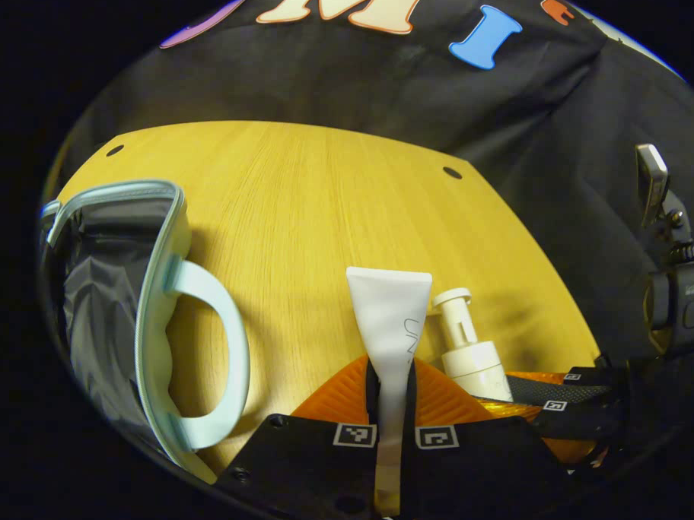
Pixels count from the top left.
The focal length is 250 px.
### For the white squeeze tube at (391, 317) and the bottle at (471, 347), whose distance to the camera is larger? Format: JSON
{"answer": "bottle"}

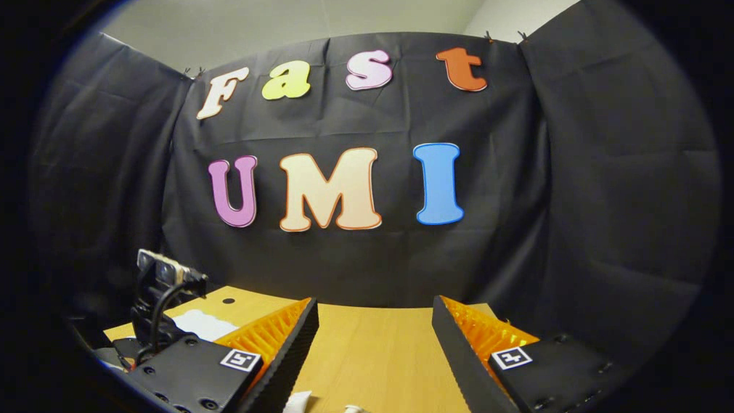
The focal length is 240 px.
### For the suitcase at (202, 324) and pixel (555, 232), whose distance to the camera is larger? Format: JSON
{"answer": "pixel (555, 232)"}

